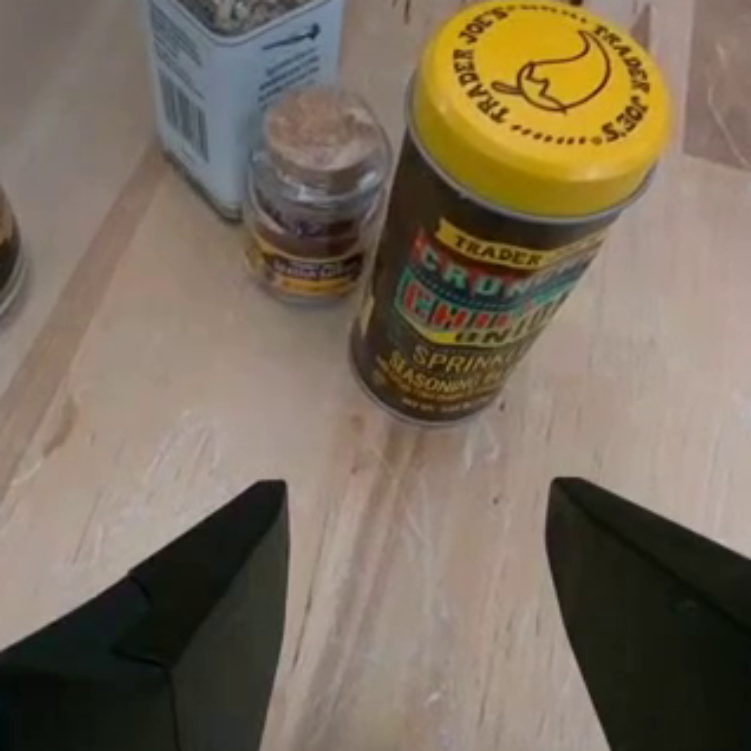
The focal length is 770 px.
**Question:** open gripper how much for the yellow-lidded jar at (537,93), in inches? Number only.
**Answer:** 1.8

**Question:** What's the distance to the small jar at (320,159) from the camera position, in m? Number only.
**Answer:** 0.199

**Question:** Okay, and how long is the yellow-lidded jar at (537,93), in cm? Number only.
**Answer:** 11.1

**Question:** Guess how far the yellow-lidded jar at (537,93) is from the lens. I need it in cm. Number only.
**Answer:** 14.0

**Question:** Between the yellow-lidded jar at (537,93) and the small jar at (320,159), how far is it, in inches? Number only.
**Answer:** 2.8

